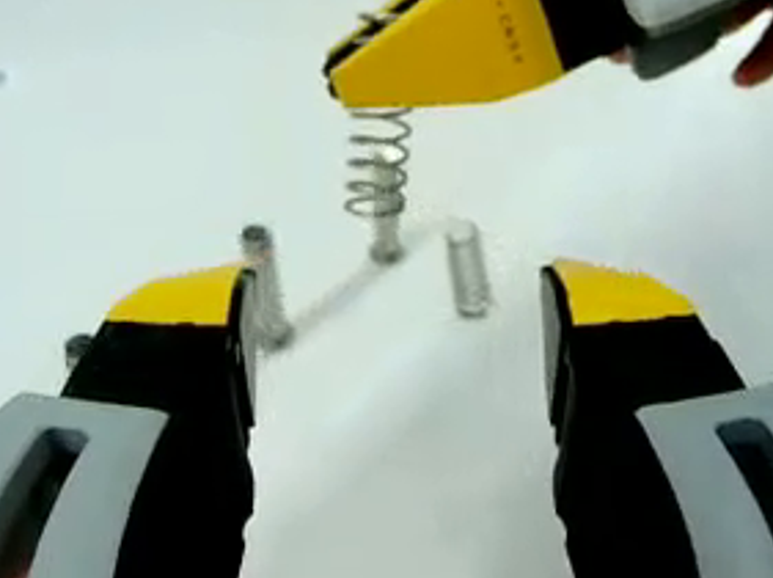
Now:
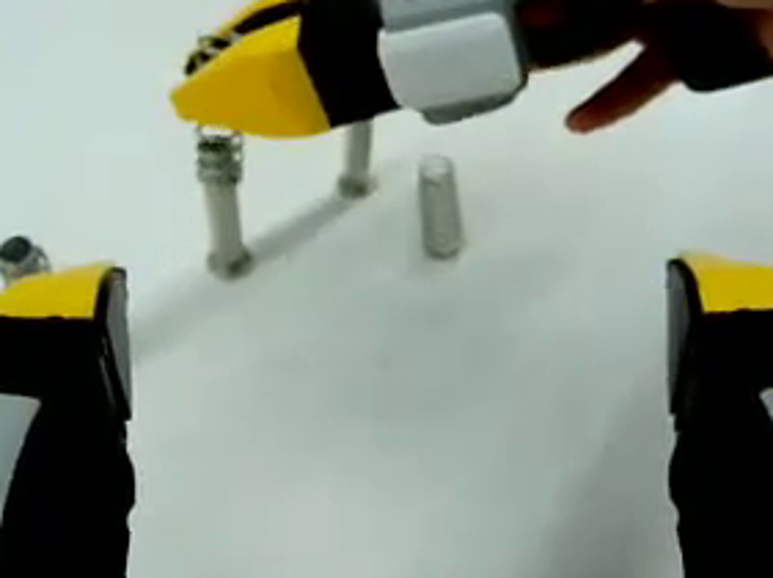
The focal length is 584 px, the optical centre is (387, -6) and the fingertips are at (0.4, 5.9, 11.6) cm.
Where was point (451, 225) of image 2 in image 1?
[479, 285]
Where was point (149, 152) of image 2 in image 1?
[186, 238]
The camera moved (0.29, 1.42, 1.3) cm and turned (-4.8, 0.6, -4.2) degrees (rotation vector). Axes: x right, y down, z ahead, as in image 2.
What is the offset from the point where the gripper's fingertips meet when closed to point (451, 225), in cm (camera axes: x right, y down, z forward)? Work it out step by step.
In image 1: (479, 285)
Lens distortion: too large to triangulate
Depth by eye: about 22.3 cm
Right of the camera: about 2.6 cm
Down from the camera: about 9.4 cm
From the fingertips = (right, down, depth) - fingertips = (2.6, 9.4, 22.3) - (0.4, 5.9, 11.6) = (2.2, 3.5, 10.7) cm
Between the fingers? no
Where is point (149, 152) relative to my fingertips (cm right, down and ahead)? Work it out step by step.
In image 1: (186, 238)
Lens distortion: too large to triangulate
Depth by eye: about 25.5 cm
Right of the camera: about -11.3 cm
Down from the camera: about 7.5 cm
From the fingertips = (right, down, depth) - fingertips = (-11.3, 7.5, 25.5) - (0.4, 5.9, 11.6) = (-11.7, 1.6, 13.9) cm
Between the fingers? no
